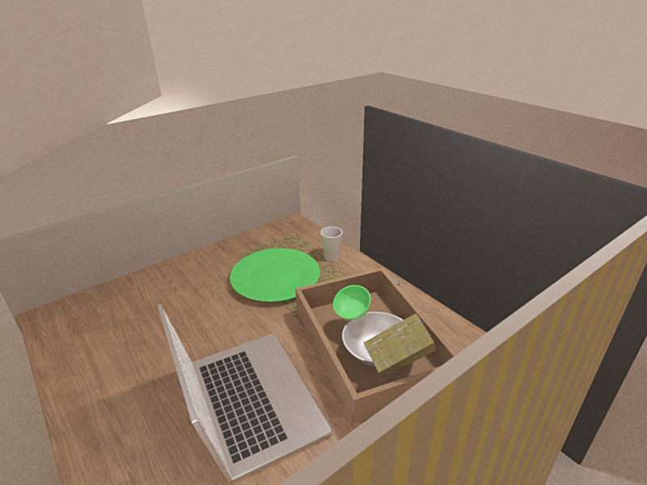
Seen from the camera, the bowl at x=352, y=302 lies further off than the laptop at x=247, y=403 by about 19.4 cm.
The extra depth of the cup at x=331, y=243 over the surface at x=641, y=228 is 66.8 cm.
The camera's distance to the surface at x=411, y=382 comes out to 90.3 cm.
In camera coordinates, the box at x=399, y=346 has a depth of 91.1 cm.
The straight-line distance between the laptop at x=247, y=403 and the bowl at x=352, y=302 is 35.8 cm.
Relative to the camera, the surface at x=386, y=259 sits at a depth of 191.5 cm.
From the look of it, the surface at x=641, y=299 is 112.6 cm from the camera.
